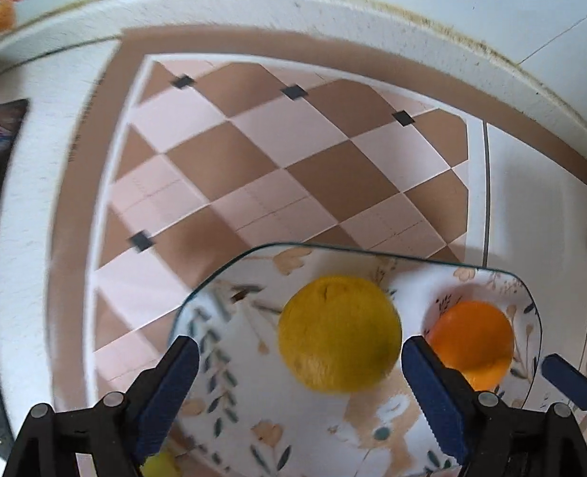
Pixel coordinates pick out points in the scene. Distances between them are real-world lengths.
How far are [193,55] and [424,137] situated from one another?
192 millimetres

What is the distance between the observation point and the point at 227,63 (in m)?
0.192

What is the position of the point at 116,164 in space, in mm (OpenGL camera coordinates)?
(-128, 55, -179)

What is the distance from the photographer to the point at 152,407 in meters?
0.069

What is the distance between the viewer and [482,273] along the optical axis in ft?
0.550

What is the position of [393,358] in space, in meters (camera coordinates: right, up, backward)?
(0.048, -0.057, -0.125)

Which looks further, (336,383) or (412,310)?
(412,310)

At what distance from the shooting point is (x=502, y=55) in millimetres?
168

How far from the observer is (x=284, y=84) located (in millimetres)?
194

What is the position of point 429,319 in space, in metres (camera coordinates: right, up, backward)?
(0.095, -0.055, -0.182)

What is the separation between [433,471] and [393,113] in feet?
0.916

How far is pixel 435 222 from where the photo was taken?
19.6cm

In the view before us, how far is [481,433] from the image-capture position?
0.171 feet

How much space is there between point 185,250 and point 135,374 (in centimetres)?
9.7

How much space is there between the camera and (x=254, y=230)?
18.4 centimetres

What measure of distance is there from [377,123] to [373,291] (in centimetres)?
13.1

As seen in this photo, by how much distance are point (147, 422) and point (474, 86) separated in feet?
1.059

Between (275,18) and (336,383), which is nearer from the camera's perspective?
(336,383)

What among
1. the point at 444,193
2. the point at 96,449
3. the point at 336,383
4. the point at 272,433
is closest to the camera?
the point at 96,449

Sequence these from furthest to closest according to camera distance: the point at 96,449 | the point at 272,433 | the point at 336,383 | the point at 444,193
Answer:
1. the point at 444,193
2. the point at 272,433
3. the point at 336,383
4. the point at 96,449

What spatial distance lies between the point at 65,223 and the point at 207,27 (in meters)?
0.191

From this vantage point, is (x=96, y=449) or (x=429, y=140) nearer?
(x=96, y=449)

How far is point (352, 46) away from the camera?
7.84 inches
